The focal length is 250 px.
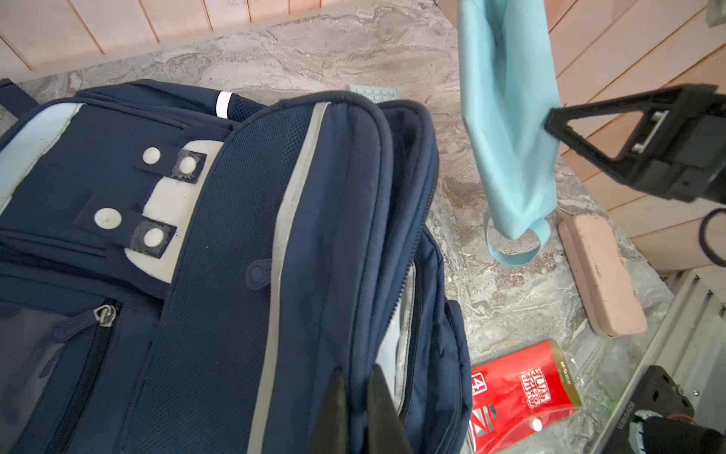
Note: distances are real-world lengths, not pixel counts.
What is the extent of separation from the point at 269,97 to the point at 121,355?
1.040ft

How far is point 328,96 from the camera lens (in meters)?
0.136

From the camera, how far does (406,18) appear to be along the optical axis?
0.486 metres

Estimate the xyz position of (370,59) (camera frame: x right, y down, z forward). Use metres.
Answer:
(0.024, -0.272, 0.427)

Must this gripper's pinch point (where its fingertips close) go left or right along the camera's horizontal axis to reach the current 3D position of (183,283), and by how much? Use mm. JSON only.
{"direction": "left", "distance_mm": 110}

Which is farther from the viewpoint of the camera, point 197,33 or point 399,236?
point 197,33

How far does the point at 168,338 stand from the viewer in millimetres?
153

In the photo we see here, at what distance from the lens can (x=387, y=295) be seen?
88 millimetres

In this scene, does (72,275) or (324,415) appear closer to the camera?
(324,415)

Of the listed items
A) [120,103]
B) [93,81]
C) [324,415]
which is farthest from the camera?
[93,81]

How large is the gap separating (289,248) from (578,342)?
1.422 ft

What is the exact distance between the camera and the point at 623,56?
40.5 cm

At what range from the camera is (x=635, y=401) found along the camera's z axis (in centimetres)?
33.9

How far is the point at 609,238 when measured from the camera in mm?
384

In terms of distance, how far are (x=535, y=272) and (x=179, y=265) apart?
431 mm

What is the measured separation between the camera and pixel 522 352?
12.63 inches

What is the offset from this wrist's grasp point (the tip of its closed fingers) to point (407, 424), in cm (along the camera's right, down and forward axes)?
(4.3, 9.7, 11.5)

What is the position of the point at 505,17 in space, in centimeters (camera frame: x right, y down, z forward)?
(12.1, -16.3, 20.5)

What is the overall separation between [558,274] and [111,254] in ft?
1.721

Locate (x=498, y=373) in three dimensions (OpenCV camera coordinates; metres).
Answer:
(0.172, 0.159, 0.306)

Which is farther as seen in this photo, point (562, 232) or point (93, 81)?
point (562, 232)

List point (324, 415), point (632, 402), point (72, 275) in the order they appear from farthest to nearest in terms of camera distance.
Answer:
point (632, 402)
point (72, 275)
point (324, 415)

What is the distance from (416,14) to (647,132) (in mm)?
466

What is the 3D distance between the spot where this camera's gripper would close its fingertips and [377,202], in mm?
62

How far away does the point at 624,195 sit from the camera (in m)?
0.473

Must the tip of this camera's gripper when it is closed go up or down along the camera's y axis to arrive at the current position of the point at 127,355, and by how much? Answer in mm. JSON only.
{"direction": "down", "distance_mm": 28}

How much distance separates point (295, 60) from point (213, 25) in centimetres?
13.6
